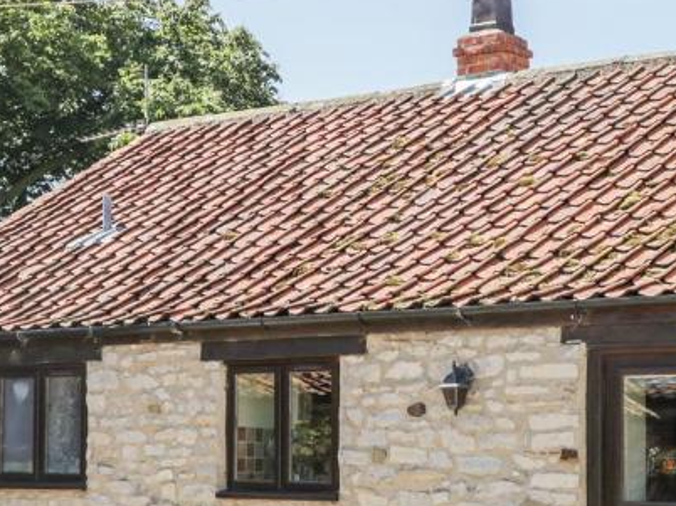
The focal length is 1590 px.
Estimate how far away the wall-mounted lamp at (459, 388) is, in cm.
1096.9
